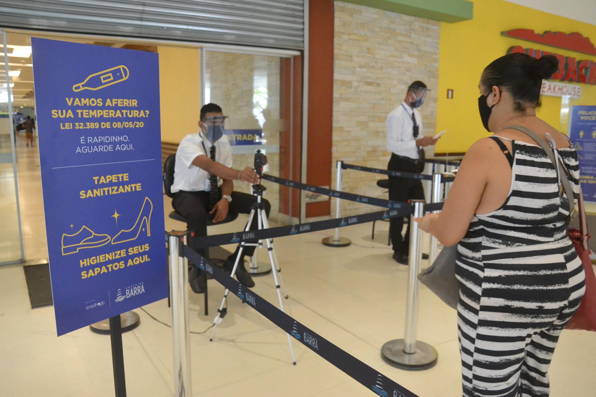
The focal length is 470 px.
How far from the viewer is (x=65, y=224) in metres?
1.74

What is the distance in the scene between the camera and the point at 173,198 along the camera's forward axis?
396cm

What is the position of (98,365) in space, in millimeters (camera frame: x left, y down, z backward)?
(1183, 987, -2764)

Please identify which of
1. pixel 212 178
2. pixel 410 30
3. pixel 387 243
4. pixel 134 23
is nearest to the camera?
pixel 212 178

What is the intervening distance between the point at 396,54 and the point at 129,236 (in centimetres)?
593

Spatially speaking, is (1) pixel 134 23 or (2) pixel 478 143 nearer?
(2) pixel 478 143

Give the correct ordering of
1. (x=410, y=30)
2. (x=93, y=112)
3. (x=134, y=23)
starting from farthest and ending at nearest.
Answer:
(x=410, y=30) → (x=134, y=23) → (x=93, y=112)

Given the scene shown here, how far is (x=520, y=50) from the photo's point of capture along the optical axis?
8.66 meters

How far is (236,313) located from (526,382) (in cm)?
224

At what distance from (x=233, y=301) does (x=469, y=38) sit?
6.50 metres

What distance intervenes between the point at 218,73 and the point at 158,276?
378 cm

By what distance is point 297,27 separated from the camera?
582 cm

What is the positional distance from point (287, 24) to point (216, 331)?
3.99 m

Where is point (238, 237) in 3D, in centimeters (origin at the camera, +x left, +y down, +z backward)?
(28, 18, -217)

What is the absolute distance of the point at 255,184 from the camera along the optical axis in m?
3.35

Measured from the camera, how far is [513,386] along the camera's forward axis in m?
1.49

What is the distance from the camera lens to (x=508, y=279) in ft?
4.56

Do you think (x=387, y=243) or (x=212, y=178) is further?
(x=387, y=243)

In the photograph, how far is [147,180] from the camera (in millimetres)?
2012

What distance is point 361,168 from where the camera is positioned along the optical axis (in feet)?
16.6

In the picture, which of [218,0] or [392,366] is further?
[218,0]

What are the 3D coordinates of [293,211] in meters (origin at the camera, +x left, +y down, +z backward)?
(0.05, 0.18, -6.30)

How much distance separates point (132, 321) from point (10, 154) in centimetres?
237
